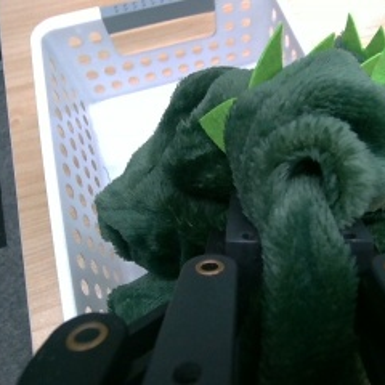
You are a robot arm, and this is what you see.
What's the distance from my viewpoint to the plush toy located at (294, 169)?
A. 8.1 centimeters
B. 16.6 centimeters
A.
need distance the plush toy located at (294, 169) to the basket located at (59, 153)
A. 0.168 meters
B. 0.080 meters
A.
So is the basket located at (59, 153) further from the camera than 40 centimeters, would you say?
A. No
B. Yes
A.
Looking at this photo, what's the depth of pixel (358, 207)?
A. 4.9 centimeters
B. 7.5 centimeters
B.
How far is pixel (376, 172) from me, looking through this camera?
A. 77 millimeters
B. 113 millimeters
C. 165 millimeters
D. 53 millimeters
A.
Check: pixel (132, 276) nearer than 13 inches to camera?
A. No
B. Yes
B.
